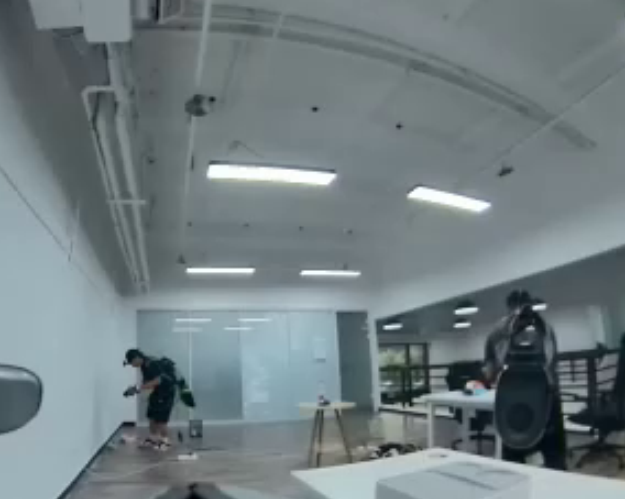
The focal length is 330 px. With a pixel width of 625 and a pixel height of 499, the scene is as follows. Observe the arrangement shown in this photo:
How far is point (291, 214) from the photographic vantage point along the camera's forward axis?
5.649m

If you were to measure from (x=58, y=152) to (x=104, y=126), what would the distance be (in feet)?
2.077

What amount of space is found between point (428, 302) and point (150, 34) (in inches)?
213.39

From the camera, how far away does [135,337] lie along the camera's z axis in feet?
17.025

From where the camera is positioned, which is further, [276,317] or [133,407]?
[276,317]

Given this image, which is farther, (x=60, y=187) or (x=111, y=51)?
(x=60, y=187)

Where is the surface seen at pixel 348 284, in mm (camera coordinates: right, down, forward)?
(742, 696, 6967)

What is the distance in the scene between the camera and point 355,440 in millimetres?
4033

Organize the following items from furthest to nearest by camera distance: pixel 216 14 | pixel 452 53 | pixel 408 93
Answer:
1. pixel 408 93
2. pixel 452 53
3. pixel 216 14

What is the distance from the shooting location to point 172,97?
293.9cm

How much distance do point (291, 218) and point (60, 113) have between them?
4.000 m

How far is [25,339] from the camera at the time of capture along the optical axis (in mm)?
1458

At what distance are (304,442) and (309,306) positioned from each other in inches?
109.94

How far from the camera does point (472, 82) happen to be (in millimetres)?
3036

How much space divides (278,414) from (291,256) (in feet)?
9.883

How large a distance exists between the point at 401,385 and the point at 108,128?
6.045m

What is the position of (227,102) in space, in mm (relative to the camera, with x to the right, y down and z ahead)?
(-743, -1457, 3155)

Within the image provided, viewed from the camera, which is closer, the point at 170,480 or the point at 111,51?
the point at 111,51

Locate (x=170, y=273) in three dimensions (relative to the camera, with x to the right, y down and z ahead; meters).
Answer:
(-2.592, 0.395, 5.800)

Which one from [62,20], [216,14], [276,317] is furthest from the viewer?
[276,317]

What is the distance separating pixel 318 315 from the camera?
653.1 cm

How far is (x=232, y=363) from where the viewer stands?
18.675 ft

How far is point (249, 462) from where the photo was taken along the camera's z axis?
10.418 ft
